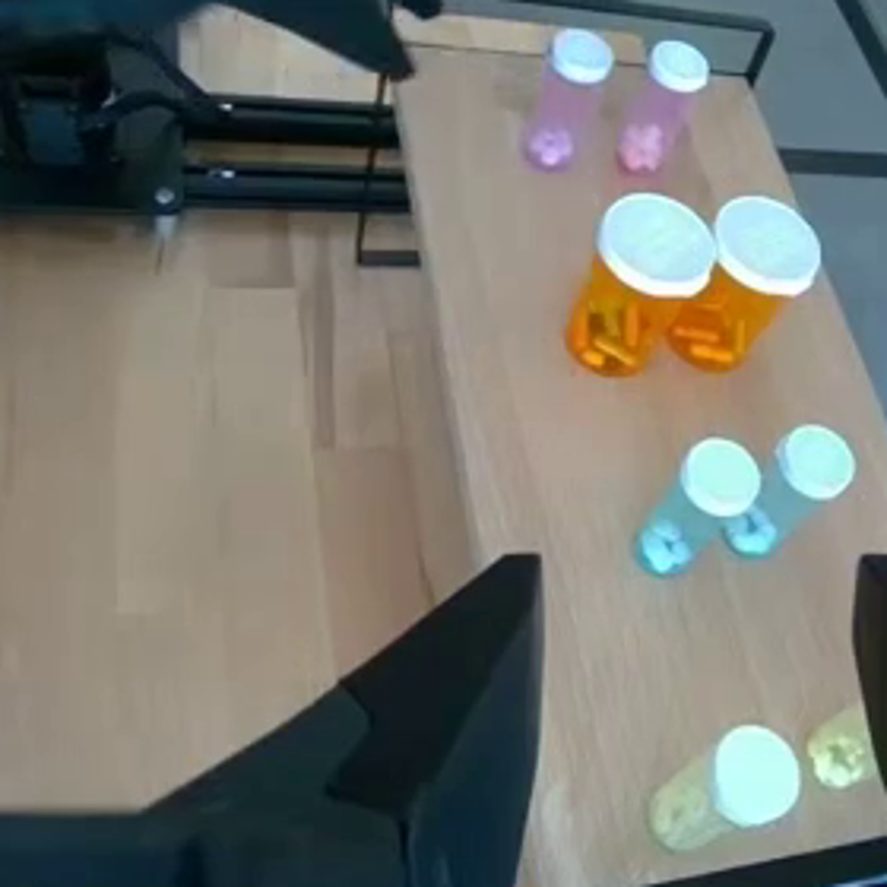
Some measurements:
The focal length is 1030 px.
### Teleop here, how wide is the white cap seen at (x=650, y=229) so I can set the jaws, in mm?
Maybe 44 millimeters.

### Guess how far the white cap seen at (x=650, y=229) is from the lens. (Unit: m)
Around 0.393 meters.

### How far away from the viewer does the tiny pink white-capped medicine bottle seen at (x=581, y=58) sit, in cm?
The camera is 44.6 centimeters from the tiny pink white-capped medicine bottle seen at (x=581, y=58).

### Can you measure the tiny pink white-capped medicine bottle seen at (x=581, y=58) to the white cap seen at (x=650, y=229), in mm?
Roughly 104 millimeters.

